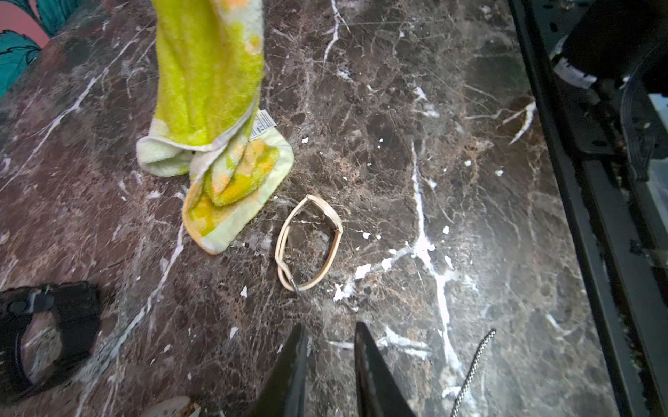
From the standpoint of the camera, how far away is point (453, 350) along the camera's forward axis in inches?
6.62

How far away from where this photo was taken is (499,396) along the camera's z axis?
0.16 metres

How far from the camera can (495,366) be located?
0.534 feet

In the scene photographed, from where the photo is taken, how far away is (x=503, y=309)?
0.17m

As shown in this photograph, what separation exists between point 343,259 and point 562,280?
0.530 ft

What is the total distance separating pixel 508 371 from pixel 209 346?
0.705 feet

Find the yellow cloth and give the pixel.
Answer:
(209, 90)

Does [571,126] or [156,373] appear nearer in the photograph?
[156,373]

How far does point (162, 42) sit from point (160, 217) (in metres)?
0.15

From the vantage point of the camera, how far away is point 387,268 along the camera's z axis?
193 millimetres

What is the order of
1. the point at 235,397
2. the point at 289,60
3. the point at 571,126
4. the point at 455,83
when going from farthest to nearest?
the point at 289,60 → the point at 455,83 → the point at 571,126 → the point at 235,397

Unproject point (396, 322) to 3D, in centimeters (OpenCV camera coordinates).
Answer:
(4.6, 8.0, 17.8)

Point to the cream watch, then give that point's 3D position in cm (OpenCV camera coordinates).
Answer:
[308, 242], at (-2.3, 2.7, 20.8)

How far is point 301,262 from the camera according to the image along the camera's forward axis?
0.20 metres

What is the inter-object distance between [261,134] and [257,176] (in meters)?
0.06

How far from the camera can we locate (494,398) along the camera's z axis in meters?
0.16

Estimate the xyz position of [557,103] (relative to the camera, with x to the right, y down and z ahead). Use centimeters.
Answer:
(21.3, -9.4, 22.6)

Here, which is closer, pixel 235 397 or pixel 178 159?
pixel 235 397

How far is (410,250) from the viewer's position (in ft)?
0.64
